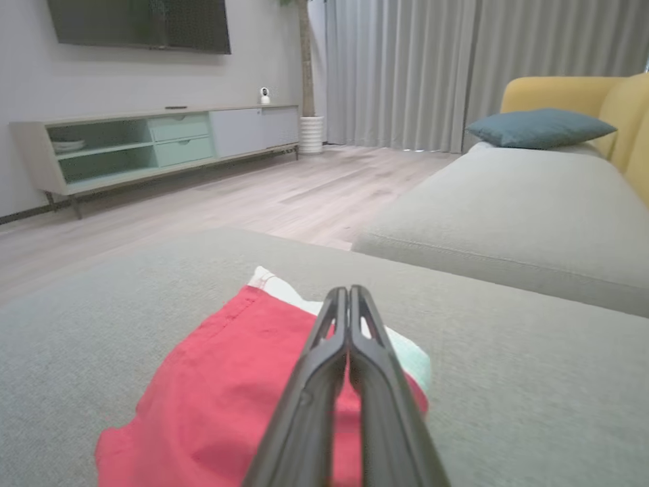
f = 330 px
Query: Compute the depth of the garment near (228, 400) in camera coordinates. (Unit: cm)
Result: 16 cm or so.
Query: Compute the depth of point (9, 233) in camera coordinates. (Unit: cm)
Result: 170 cm or so.
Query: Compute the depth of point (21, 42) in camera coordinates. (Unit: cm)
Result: 177 cm or so.
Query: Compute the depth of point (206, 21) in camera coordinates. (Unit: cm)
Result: 256 cm or so.
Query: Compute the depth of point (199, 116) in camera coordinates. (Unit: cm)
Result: 233 cm or so.
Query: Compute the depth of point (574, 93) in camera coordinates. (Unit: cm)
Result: 213 cm or so.
